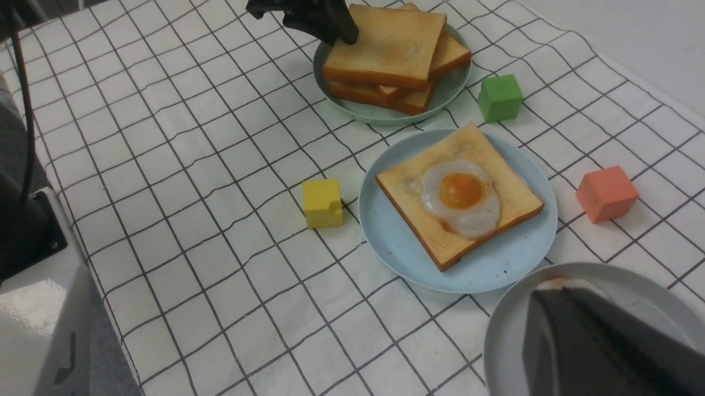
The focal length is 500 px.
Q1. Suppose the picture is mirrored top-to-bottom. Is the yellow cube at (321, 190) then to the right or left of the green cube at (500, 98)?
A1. left

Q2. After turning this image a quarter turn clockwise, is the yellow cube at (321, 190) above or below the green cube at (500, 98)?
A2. above

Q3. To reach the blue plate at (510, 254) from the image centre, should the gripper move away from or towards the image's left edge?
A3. away from

